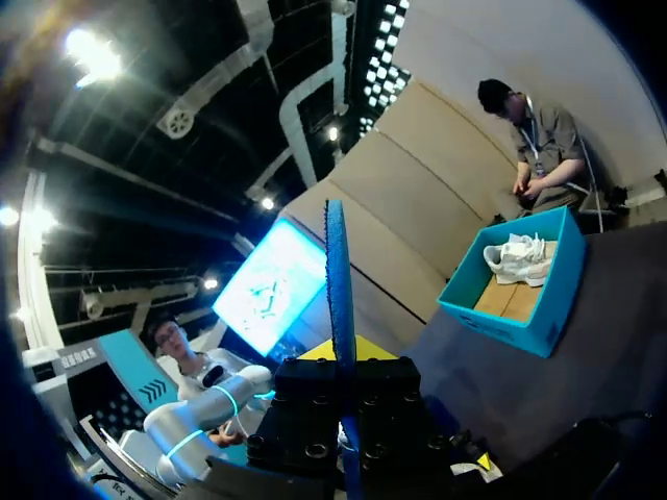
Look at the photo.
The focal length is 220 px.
### Find the distance between point (222, 155) and the camera. Round it.
It's roughly 4.0m from the lens.

### Find the distance between point (222, 116) and the camera. Round it.
It's roughly 3.3m from the lens.

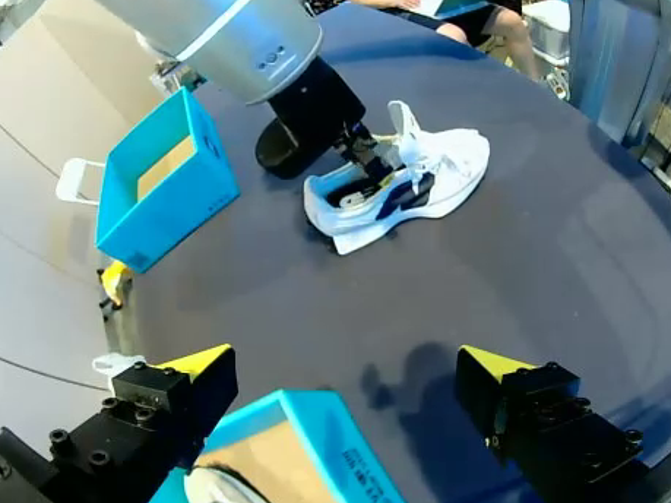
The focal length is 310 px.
### Find the distance between point (339, 240) and the camera. Round it.
It's roughly 0.4m from the lens.

### Find the distance between point (393, 408) and the camera. Round it.
It's roughly 0.3m from the lens.

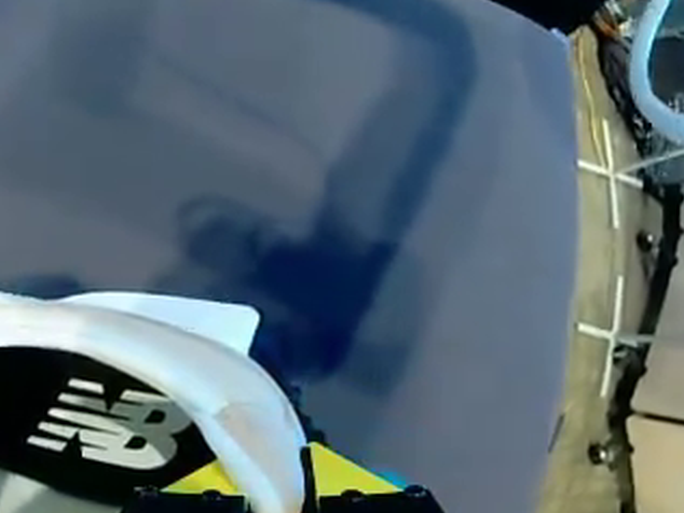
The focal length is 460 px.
### Find the distance between point (605, 296) and the camera. Round it.
It's roughly 1.6m from the lens.

### Find the distance between point (592, 309) and the camera. Round it.
It's roughly 1.5m from the lens.

